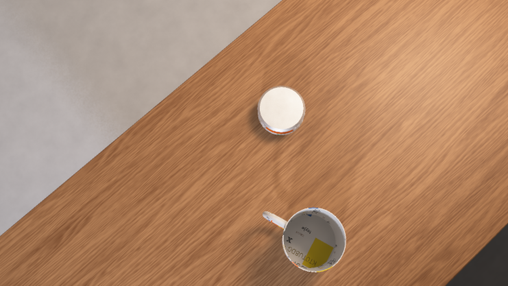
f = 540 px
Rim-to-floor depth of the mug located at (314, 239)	10.8 cm
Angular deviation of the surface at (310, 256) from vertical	90 deg
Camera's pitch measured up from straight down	11 deg
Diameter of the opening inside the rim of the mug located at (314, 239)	9.4 cm
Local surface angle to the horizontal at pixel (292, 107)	0 deg
